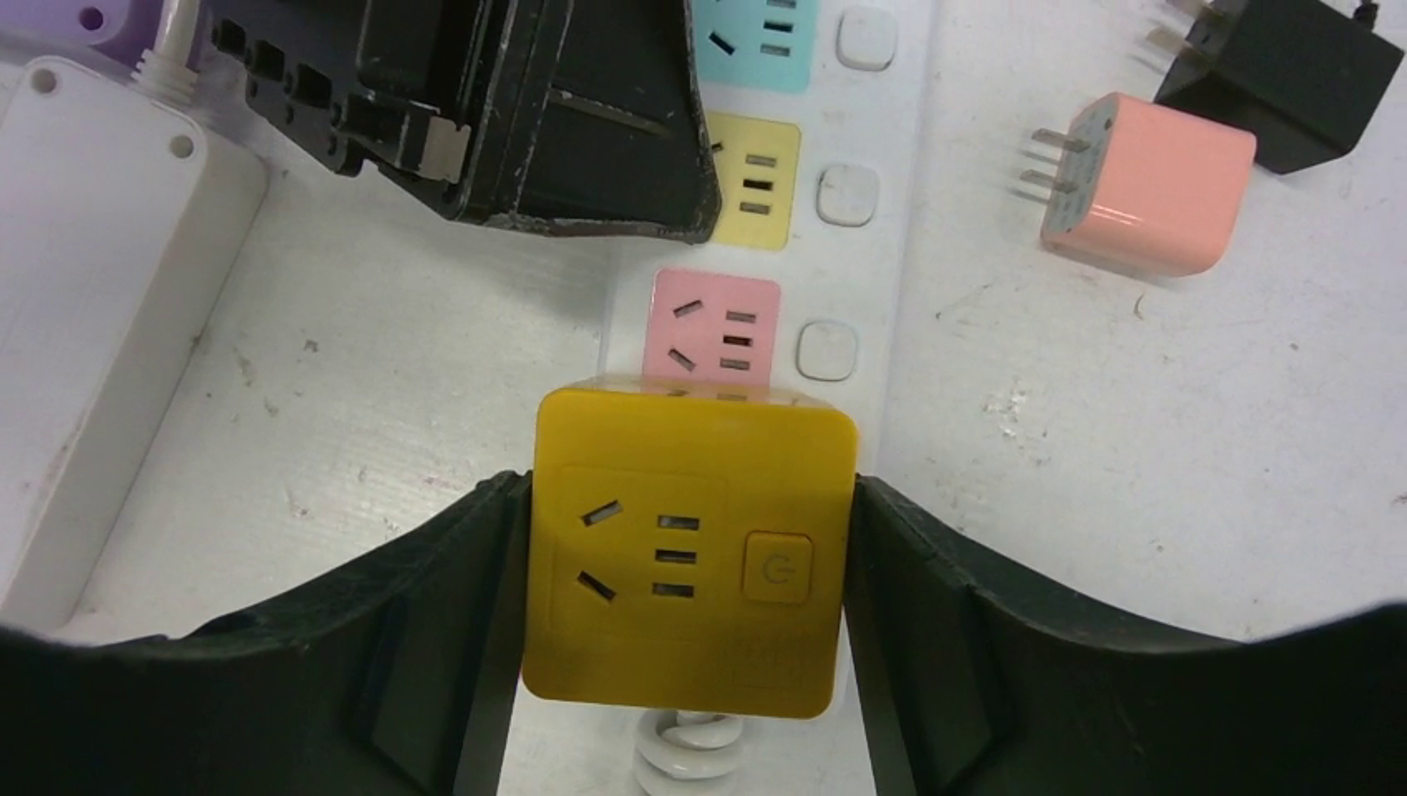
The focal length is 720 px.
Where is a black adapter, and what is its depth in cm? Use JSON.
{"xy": [1296, 68], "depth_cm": 20.1}
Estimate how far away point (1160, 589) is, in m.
0.233
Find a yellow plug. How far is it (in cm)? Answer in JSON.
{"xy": [689, 649], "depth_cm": 13.2}
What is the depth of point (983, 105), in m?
0.223
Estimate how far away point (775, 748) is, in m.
0.227
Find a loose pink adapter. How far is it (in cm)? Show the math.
Position in the image: (1150, 184)
Edges: (1108, 266), (1158, 104)
Apparent span = √((1158 - 1108)² + (266 - 104)²) = 170 px
Real span ≈ 4.6 cm
Distance = focal length · real span / apparent span = 720 · 4.6 / 170 = 19.5 cm
